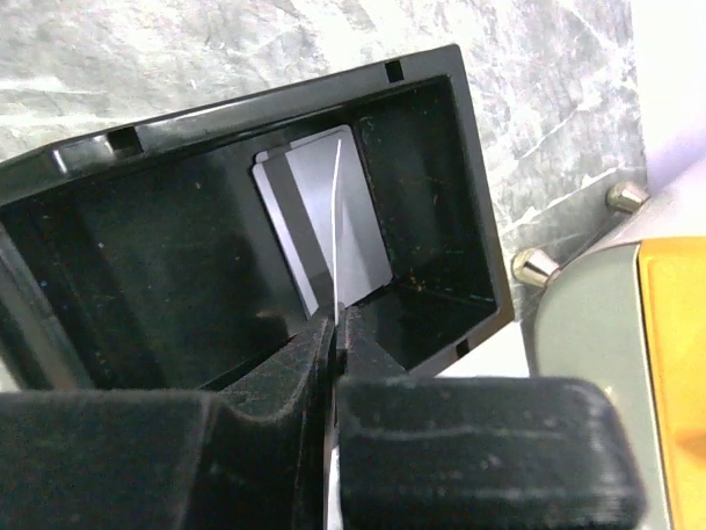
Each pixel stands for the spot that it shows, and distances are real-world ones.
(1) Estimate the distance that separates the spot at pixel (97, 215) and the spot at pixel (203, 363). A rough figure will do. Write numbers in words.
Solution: Three inches.
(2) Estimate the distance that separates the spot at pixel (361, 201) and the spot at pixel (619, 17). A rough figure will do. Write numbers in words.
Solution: Eleven inches.
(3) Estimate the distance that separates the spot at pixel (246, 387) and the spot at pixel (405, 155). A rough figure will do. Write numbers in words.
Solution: Six inches.
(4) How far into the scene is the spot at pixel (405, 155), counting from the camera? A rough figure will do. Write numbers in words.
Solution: Eight inches.
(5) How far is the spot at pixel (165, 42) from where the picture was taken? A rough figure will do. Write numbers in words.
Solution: Seven inches.
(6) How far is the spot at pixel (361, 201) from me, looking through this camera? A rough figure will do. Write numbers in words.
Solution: Nine inches.
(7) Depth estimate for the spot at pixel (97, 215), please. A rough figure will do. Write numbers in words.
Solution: Seven inches.
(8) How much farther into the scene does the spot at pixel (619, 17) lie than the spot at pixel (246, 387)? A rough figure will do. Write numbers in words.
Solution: Eleven inches.
